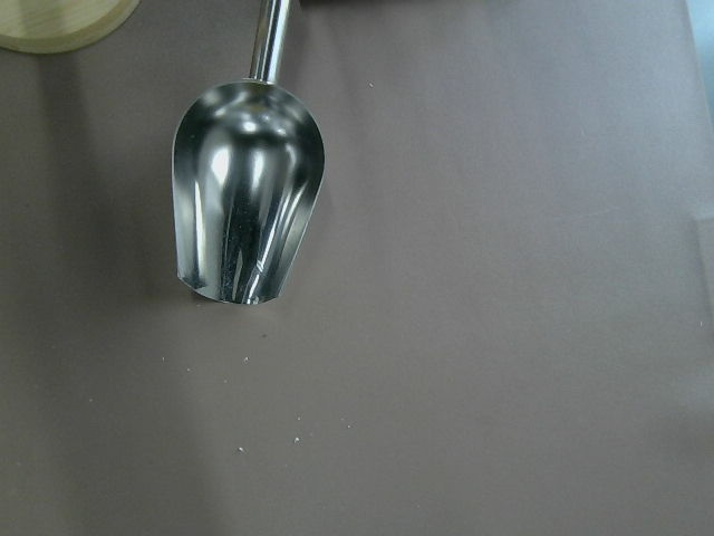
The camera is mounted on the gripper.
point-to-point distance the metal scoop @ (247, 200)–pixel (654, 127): 13.0 inches
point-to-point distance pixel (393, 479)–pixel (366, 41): 12.8 inches
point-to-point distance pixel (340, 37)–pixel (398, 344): 9.2 inches
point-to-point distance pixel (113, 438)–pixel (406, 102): 12.5 inches
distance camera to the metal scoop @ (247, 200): 13.6 inches
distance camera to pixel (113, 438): 13.9 inches
